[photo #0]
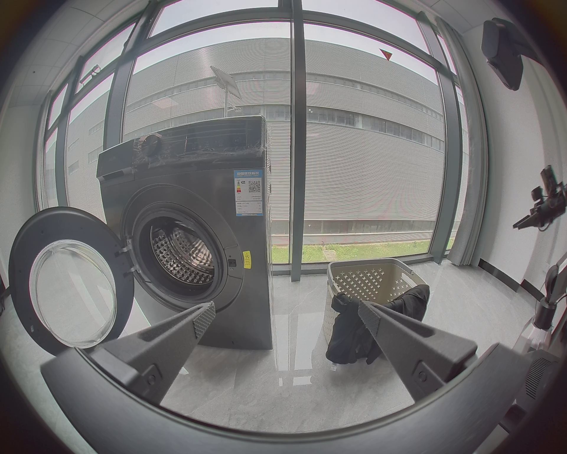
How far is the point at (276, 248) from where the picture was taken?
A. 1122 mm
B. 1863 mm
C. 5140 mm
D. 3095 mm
A. 1122 mm
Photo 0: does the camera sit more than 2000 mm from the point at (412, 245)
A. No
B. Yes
A. No
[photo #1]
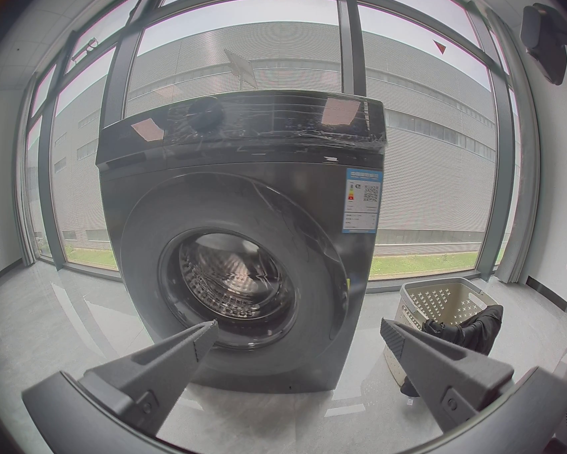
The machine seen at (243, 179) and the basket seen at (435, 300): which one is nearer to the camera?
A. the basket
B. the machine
B. the machine
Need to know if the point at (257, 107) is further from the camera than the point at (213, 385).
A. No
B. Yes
A. No
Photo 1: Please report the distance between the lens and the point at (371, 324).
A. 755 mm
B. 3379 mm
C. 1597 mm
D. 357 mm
A. 755 mm
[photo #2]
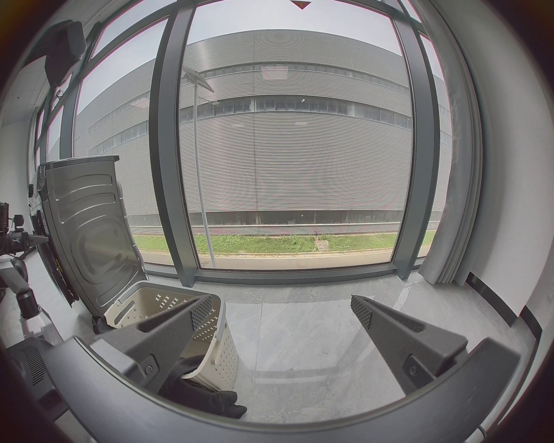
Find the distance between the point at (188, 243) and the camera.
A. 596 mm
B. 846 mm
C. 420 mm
B. 846 mm
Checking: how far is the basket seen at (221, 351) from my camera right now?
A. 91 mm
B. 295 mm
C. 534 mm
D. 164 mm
B. 295 mm
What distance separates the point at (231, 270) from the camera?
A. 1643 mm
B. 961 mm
B. 961 mm
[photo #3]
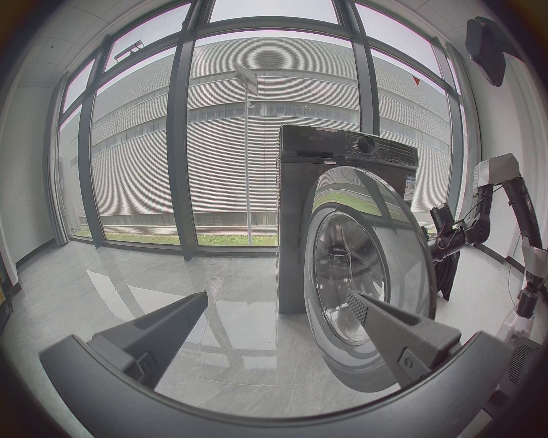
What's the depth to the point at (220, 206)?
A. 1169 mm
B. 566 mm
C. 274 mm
A. 1169 mm
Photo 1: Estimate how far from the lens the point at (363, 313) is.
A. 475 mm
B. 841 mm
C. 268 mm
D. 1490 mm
B. 841 mm
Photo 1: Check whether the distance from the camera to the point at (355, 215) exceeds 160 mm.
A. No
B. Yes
B. Yes
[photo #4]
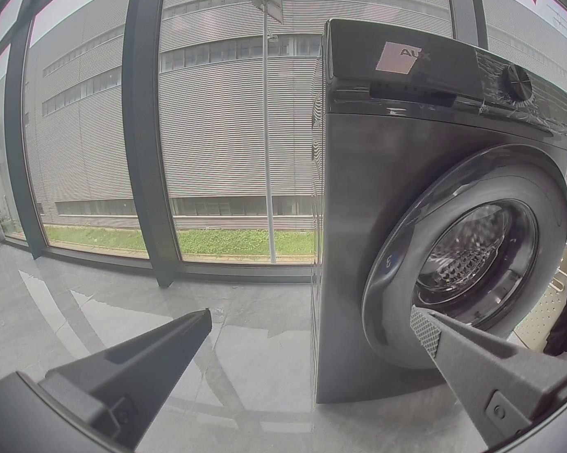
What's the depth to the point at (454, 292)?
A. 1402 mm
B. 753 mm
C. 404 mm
C. 404 mm
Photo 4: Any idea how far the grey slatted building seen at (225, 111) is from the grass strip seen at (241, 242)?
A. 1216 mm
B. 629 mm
B. 629 mm
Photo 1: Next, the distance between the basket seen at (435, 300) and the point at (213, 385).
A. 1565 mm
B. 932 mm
B. 932 mm
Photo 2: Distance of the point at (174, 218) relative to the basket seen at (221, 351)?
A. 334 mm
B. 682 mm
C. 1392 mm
B. 682 mm
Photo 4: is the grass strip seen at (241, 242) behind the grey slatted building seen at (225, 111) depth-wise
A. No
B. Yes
B. Yes
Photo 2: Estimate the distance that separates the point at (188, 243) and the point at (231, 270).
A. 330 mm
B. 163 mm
A. 330 mm
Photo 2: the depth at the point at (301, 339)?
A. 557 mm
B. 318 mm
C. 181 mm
A. 557 mm
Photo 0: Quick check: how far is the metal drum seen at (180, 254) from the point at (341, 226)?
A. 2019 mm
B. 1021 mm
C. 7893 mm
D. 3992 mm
B. 1021 mm
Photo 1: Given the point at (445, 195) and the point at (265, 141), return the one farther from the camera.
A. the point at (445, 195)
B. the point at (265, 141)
A. the point at (445, 195)
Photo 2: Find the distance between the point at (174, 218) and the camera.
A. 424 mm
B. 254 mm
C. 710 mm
C. 710 mm
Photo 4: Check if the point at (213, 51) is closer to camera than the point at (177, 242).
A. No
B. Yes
B. Yes
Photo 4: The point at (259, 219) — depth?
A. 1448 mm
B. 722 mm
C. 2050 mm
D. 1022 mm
D. 1022 mm
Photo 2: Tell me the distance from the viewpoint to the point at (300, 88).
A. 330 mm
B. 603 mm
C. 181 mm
B. 603 mm
